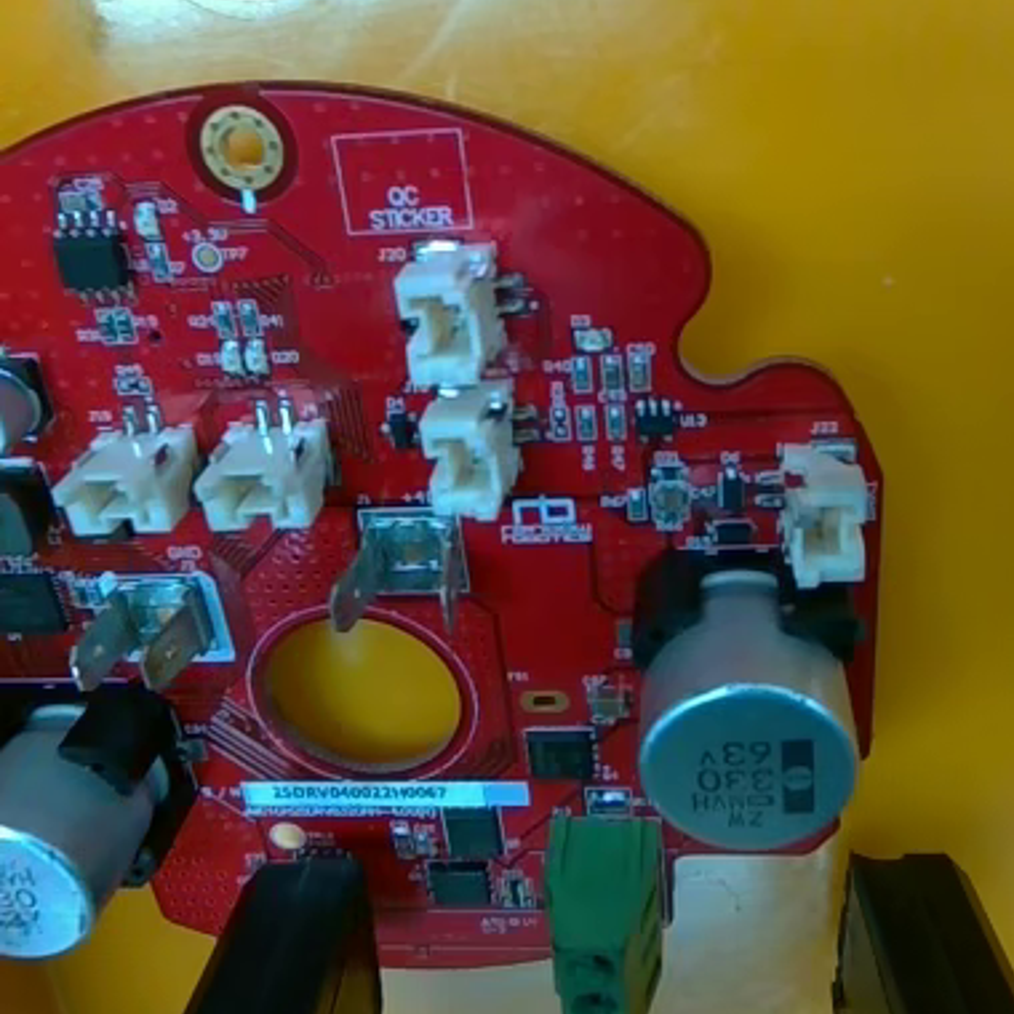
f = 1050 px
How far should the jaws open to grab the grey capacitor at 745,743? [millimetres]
15 mm
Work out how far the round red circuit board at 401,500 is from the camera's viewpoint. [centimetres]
8.6 cm
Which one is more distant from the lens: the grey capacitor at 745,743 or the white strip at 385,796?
The white strip
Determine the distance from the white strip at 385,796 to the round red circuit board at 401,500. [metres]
0.034 m
